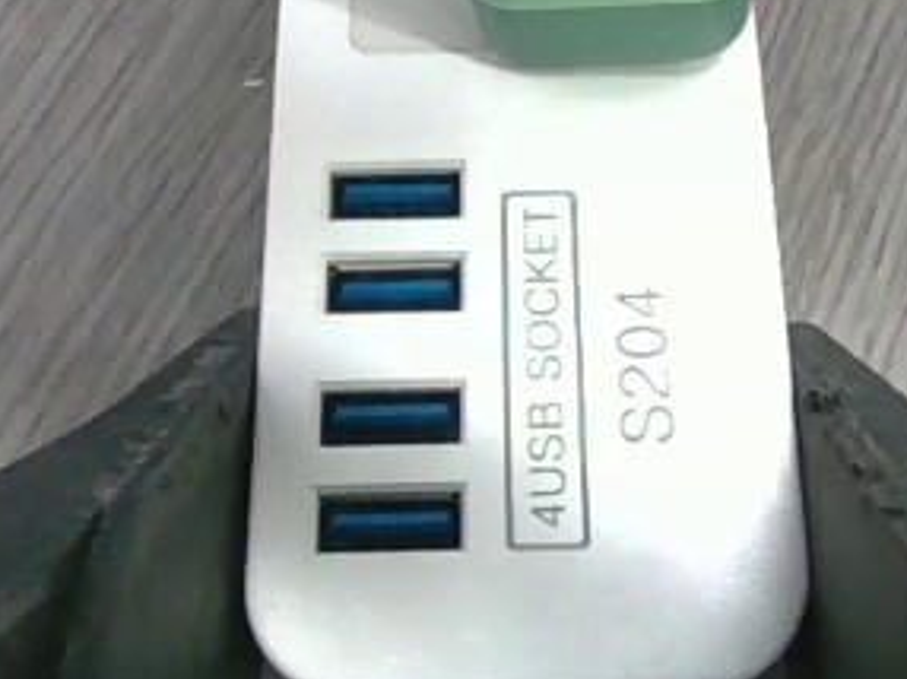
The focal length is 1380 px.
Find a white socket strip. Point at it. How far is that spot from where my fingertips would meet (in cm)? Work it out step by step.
Where the fingertips would meet: at (525, 358), depth ≈ 14.9 cm
White socket strip: at (524, 461), depth ≈ 11.6 cm
Forward = object depth - fingertip depth = 11.6 - 14.9 = -3.3 cm
Right of the fingertips ≈ 0.0 cm
Down from the fingertips ≈ 0.5 cm
Distance = √(forward² + right² + down²) = √((-3.3)² + 0.0² + 0.5²) = 3.3 cm
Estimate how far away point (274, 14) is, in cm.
18.1
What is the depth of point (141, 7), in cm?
18.3
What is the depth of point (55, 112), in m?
0.18
